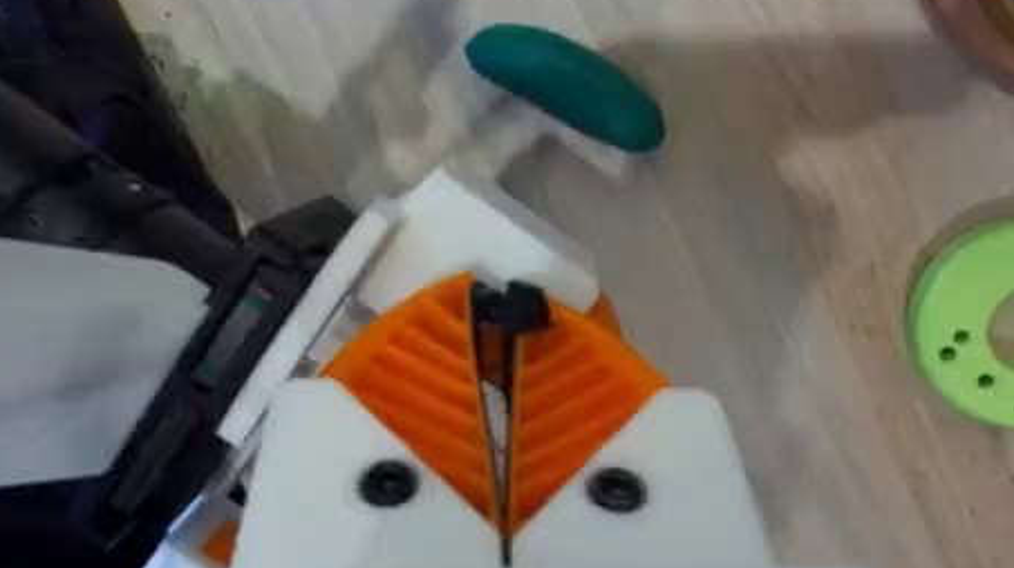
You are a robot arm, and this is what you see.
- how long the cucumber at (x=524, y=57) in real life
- From one end to the other, the cucumber at (x=524, y=57) is roughly 88 mm.
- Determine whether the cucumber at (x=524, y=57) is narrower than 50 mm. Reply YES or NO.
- YES
